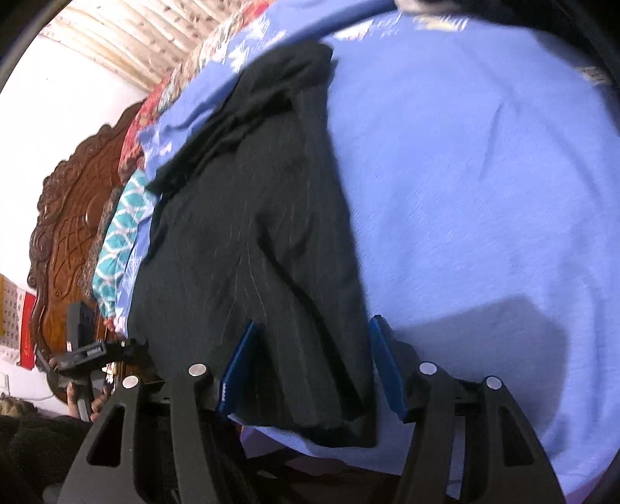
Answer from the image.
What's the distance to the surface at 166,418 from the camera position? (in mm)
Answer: Approximately 63 millimetres
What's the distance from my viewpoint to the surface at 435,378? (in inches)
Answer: Approximately 2.6 inches
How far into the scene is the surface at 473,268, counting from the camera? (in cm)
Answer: Approximately 11.3 centimetres
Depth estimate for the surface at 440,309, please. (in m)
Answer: Approximately 0.119 metres
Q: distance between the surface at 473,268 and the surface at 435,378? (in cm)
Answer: Approximately 7.7 centimetres
